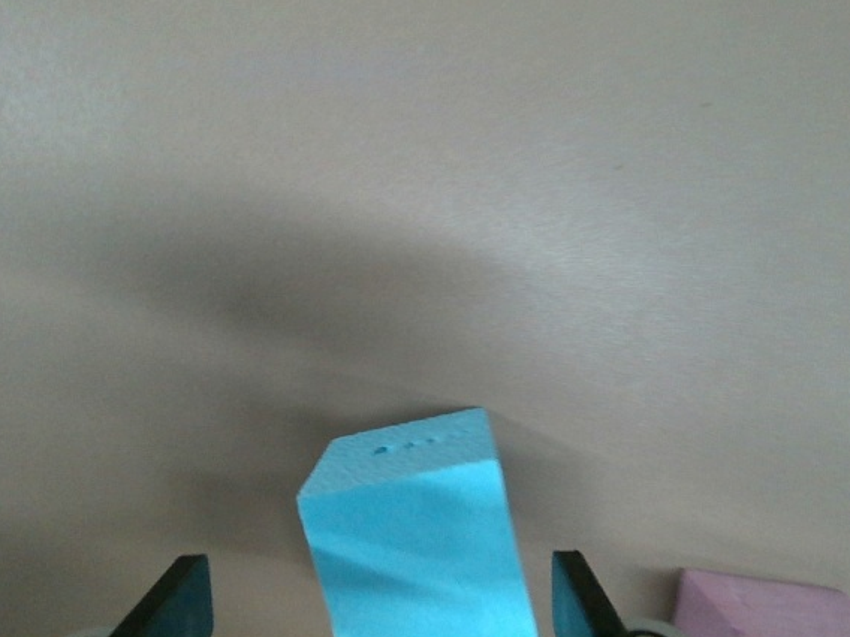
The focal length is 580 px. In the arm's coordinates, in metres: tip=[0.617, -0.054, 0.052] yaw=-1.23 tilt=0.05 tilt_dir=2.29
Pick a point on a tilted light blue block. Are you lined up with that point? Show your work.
Tilted light blue block: pixel (419, 564)
Spot straight below the gripper: (383, 558)
Error right in the image: about 0.011 m
Error up in the image: about -0.002 m
Image right, in the arm's axes = (cos(yaw), sin(yaw)) = (cos(-1.23), sin(-1.23)) = (0.334, -0.942)
Image up, in the arm's axes = (-sin(yaw), cos(yaw)) = (0.942, 0.334)
Move = error right * image right + error up * image up = 0.011 * (0.334, -0.942) + (-0.002) * (0.942, 0.334) = (0.002, -0.011) m
Target = tip + move = (0.617, -0.054) + (0.002, -0.011) = (0.619, -0.065) m
Length of the move = sqrt(0.002^2 + (-0.011)^2) = 0.011 m
Lined up (within 0.02 m)? 0.011 < 0.02, so yes
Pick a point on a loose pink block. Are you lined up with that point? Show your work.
Loose pink block: pixel (777, 630)
Spot straight below the gripper: (383, 558)
Error right in the image: about 0.127 m
Error up in the image: about -0.039 m
Image right, in the arm's axes = (cos(yaw), sin(yaw)) = (cos(-1.23), sin(-1.23)) = (0.334, -0.942)
Image up, in the arm's axes = (-sin(yaw), cos(yaw)) = (0.942, 0.334)
Move = error right * image right + error up * image up = 0.127 * (0.334, -0.942) + (-0.039) * (0.942, 0.334) = (0.006, -0.133) m
Target = tip + move = (0.617, -0.054) + (0.006, -0.133) = (0.623, -0.187) m
Length of the move = sqrt(0.006^2 + (-0.133)^2) = 0.133 m
Lined up (within 0.02 m)? 0.133 >= 0.02, so no
